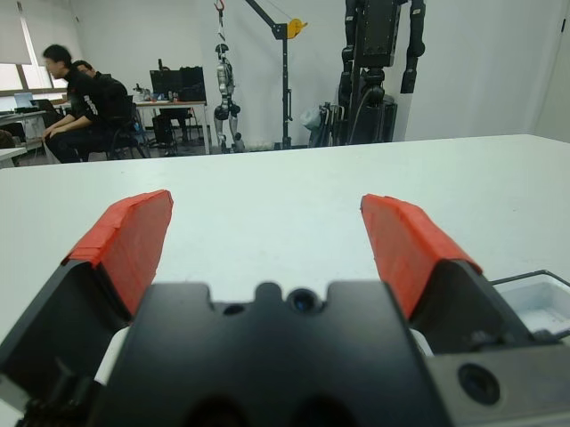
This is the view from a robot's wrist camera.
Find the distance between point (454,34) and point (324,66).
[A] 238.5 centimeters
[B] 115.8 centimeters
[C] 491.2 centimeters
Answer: [B] 115.8 centimeters
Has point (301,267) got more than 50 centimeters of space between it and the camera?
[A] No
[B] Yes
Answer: [A] No
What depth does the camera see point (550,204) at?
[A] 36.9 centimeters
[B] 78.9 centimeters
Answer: [A] 36.9 centimeters
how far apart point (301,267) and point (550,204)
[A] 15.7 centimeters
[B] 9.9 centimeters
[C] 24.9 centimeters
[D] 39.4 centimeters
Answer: [D] 39.4 centimeters
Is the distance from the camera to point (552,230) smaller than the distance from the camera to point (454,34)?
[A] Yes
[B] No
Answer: [A] Yes
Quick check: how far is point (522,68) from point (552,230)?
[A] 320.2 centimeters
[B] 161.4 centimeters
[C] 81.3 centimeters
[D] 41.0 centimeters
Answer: [A] 320.2 centimeters
